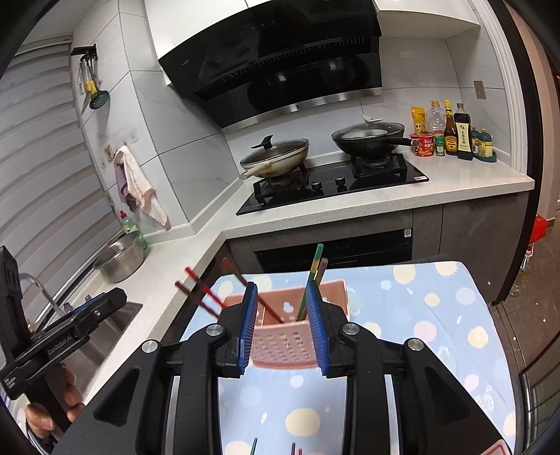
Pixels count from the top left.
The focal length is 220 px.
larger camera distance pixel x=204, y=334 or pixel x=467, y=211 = pixel x=467, y=211
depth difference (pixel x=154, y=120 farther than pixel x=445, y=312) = 34.0 centimeters
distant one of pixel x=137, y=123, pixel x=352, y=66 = pixel x=352, y=66
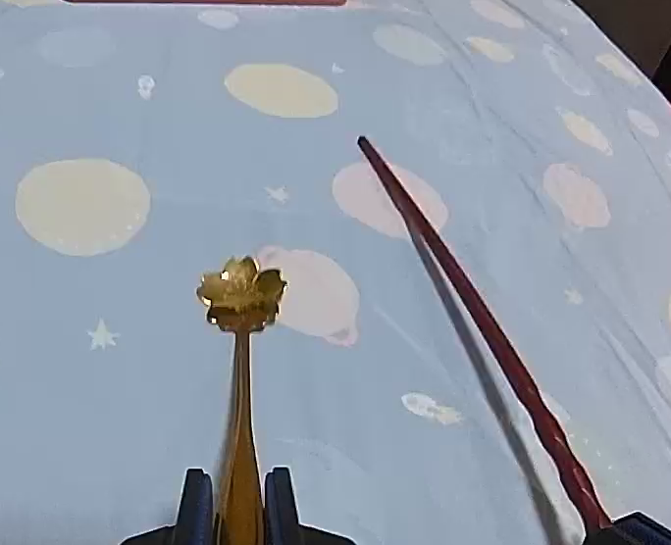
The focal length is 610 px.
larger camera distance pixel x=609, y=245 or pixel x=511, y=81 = pixel x=511, y=81
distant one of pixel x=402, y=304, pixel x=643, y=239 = pixel x=643, y=239
